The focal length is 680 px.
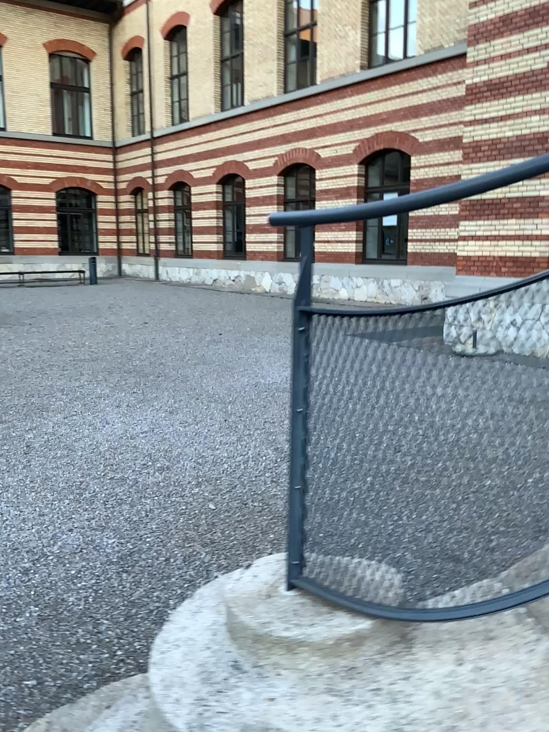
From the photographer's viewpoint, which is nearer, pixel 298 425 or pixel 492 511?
pixel 492 511

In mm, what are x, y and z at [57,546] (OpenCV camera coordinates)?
(-1112, 924, 3483)

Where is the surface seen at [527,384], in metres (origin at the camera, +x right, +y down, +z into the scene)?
(0.50, 0.04, 1.34)

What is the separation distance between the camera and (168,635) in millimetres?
1613

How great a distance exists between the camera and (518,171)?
123 centimetres

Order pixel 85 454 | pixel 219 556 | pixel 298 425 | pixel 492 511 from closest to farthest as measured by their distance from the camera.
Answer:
1. pixel 492 511
2. pixel 298 425
3. pixel 219 556
4. pixel 85 454

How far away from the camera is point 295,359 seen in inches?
58.2

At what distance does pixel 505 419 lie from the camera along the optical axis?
1.36 metres

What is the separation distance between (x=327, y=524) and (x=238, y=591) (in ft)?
0.93

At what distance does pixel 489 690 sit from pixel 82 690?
1.66 metres

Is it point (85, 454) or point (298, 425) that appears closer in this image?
point (298, 425)

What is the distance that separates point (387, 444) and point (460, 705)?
52cm

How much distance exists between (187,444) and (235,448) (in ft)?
1.20

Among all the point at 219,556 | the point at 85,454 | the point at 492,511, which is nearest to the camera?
the point at 492,511

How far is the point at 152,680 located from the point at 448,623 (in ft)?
2.17

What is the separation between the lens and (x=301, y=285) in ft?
4.79

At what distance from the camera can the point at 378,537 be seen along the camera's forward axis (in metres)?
1.49

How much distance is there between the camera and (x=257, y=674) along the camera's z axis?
4.78 feet

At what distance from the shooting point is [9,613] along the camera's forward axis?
114 inches

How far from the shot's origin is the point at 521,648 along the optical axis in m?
1.41

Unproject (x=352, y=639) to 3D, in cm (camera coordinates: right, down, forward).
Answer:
(17, 60, 150)

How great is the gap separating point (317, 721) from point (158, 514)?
262 cm
